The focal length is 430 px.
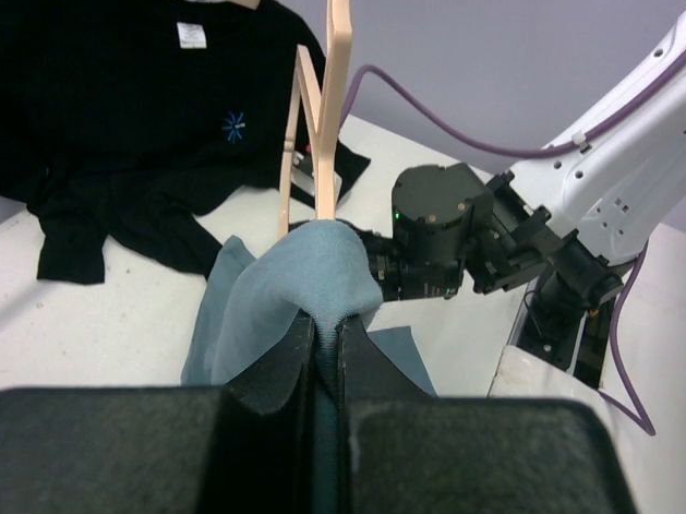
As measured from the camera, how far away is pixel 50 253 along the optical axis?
574 mm

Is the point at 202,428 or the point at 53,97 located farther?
the point at 53,97

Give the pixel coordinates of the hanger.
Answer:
(338, 105)

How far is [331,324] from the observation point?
0.124 m

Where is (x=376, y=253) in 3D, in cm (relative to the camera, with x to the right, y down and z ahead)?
(2.8, -0.3, 35.0)

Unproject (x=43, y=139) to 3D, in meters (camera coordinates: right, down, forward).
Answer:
(-0.409, -0.161, 0.583)

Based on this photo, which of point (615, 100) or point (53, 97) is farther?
point (53, 97)

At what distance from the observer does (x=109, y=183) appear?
61.5cm

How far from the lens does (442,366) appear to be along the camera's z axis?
54.1 cm

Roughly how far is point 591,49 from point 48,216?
833 mm

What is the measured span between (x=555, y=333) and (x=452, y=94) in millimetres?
475

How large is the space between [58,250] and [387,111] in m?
0.638

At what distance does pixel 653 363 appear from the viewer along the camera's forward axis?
1.864 ft

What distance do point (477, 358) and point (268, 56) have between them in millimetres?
489

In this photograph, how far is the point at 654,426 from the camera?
511mm

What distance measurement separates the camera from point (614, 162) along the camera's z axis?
1.035 ft

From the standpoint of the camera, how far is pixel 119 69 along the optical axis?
537 mm

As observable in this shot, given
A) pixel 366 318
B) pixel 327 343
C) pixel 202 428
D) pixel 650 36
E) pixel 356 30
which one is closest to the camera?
pixel 202 428
